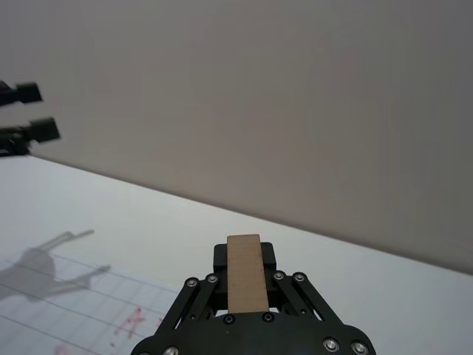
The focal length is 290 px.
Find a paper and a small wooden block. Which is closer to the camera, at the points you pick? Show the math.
Paper: pixel (64, 306), depth ≈ 30.0 cm
Small wooden block: pixel (245, 271), depth ≈ 14.4 cm
Comparison: 14.4 < 30.0
Closer: small wooden block
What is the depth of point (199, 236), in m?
0.403
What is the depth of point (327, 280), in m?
0.349
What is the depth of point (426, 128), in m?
0.302
